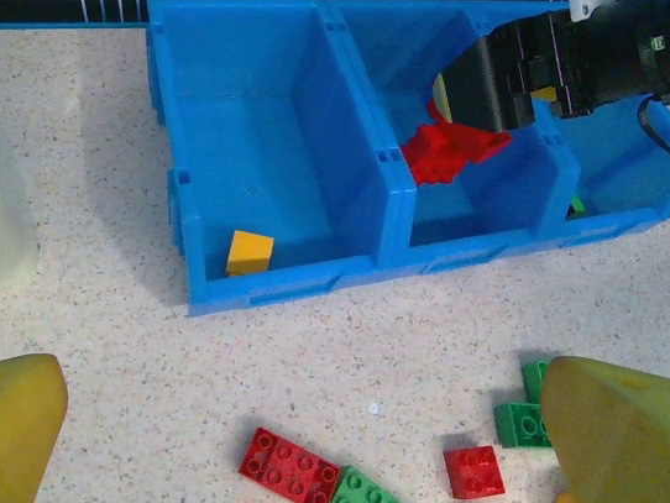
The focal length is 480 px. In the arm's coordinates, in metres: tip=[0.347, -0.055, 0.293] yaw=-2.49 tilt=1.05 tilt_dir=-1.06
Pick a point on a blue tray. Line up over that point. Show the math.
Blue tray: at (294, 282)
Spot straight below the gripper: (208, 469)
Offset right in the picture ≈ 0.047 m
Offset up in the picture ≈ 0.118 m
Picture right, in the arm's axes = (cos(yaw), sin(yaw)) = (cos(-2.49), sin(-2.49)) = (-0.795, -0.606)
Picture up, in the arm's axes = (-sin(yaw), cos(yaw)) = (0.606, -0.795)
Move = offset right × picture right + offset up × picture up = 0.047 × (-0.795, -0.606) + 0.118 × (0.606, -0.795) = (0.034, -0.122) m
New position = tip + move = (0.347, -0.055) + (0.034, -0.122) = (0.381, -0.177) m
Length of the move = √(0.034² + (-0.122)²) = 0.127 m
Already lined up (within 0.02 m)? 0.127 ≥ 0.02, so no
